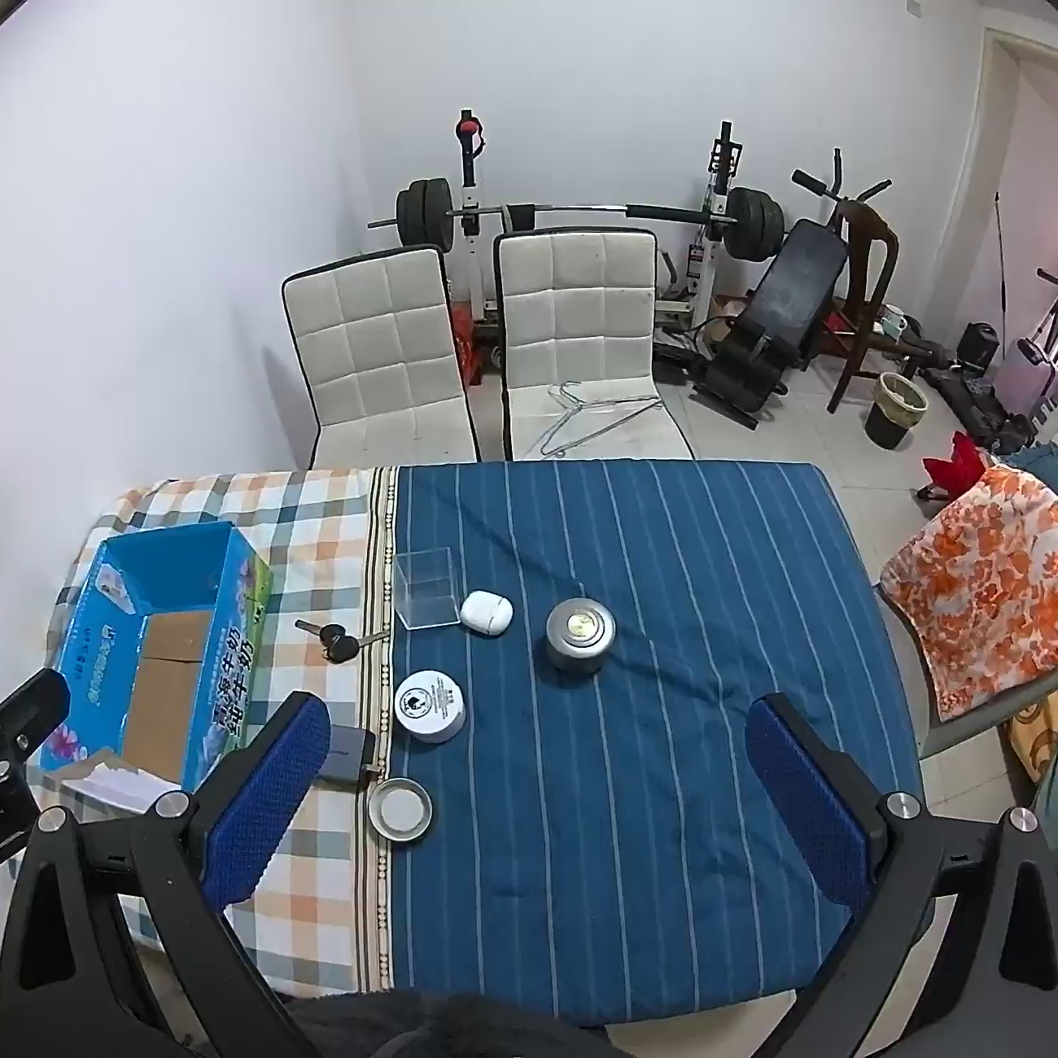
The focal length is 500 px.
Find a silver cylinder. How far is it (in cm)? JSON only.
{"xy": [578, 630], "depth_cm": 47.8}
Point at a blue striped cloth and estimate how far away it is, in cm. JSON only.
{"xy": [605, 865], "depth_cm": 39.1}
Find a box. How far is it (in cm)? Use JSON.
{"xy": [162, 640], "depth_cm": 50.8}
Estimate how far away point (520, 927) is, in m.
0.359
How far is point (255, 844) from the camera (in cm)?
7.0
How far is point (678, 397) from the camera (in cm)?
176.2
